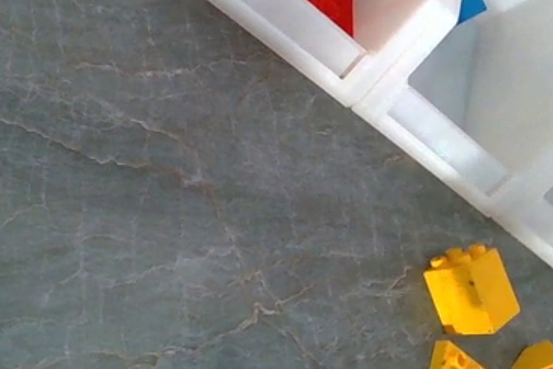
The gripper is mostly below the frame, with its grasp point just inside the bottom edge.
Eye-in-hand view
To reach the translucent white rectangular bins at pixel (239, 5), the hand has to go left.
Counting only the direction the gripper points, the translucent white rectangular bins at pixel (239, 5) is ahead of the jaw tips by 207 millimeters.
